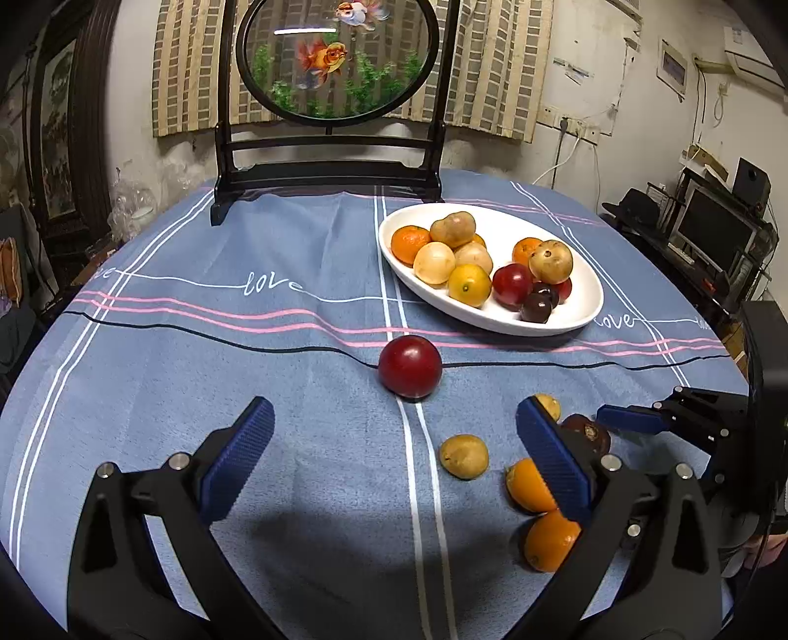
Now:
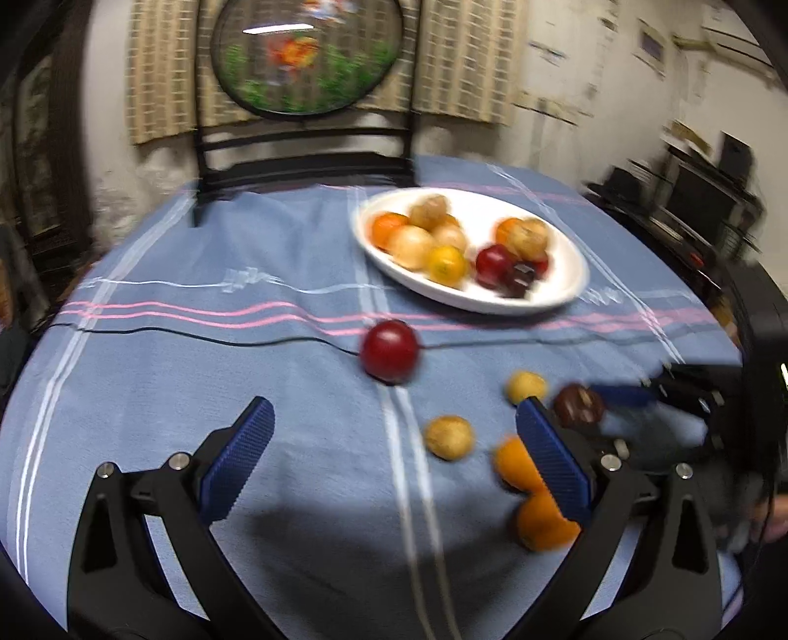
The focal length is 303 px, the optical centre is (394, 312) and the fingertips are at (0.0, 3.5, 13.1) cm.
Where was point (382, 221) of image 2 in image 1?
[405, 234]
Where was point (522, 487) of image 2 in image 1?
[533, 508]
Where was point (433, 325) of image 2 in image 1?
[453, 343]
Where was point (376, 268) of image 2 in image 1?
[398, 281]
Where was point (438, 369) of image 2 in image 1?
[455, 387]
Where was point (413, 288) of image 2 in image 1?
[435, 304]
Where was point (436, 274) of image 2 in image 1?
[458, 292]
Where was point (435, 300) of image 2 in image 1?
[456, 318]
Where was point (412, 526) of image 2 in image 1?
[422, 540]
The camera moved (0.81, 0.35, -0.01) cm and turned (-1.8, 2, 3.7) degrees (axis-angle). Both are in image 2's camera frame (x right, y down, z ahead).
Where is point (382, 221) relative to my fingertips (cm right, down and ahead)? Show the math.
Same point in image 1: (405, 234)
Lens distortion: small
With the camera's turn undone = (405, 234) rotated by (1.8, -2, -3.7) degrees = (389, 224)
Shift in x = 389 - 382 = 7 px, too small to triangulate
Depth by eye ~ 28.7 cm
Right of the camera ~ -1.1 cm
Down from the camera ~ -8.8 cm
From the fingertips = (right, down, depth) - fingertips = (-1.1, -8.8, 28.7) - (0.0, 3.5, 13.1) = (-1.1, -12.3, 15.6) cm
Is that point where the fingertips would close? no
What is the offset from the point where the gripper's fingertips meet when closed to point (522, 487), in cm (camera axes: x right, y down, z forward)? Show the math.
Same point in image 1: (533, 508)
Lens distortion: too large to triangulate
Depth by eye ~ 13.1 cm
Right of the camera ~ 6.9 cm
Down from the camera ~ 9.4 cm
From the fingertips = (right, down, depth) - fingertips = (6.9, 9.4, 13.1) - (0.0, 3.5, 13.1) = (6.9, 5.9, 0.0) cm
Is that point where the fingertips would close? no
